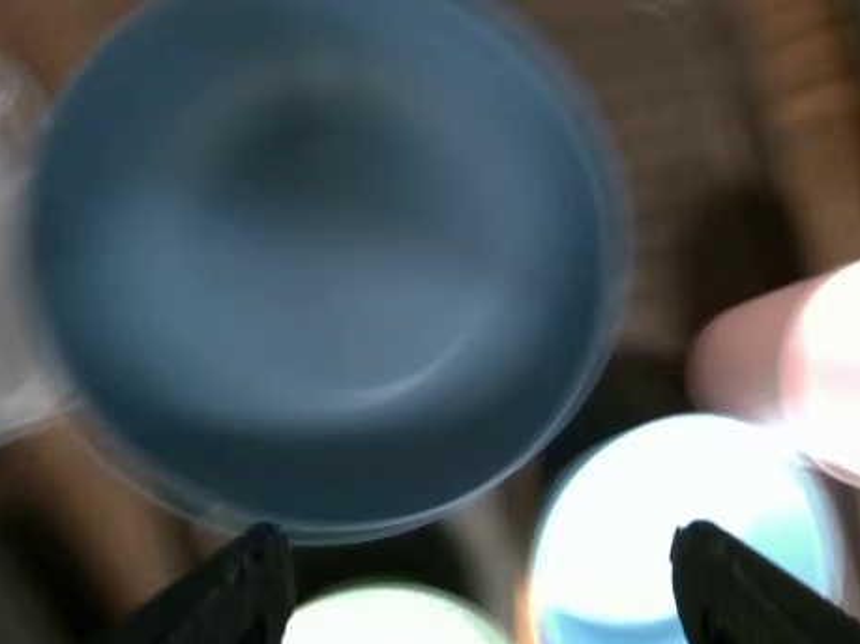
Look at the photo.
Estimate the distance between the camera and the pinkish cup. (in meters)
0.229
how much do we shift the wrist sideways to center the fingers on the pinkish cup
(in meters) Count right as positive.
+0.143
